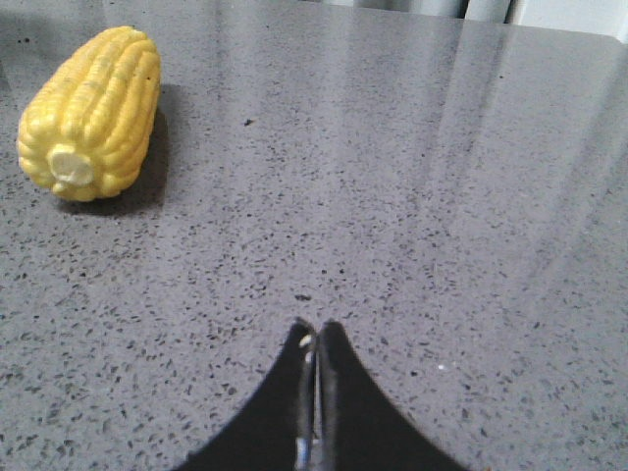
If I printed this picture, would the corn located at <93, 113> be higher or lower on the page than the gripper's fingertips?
higher
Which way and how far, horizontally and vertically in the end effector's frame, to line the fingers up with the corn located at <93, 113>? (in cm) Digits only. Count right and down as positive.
-9.3, -4.4
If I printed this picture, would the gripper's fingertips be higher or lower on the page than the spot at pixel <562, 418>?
higher
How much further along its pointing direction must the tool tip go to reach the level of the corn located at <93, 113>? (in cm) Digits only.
10.9
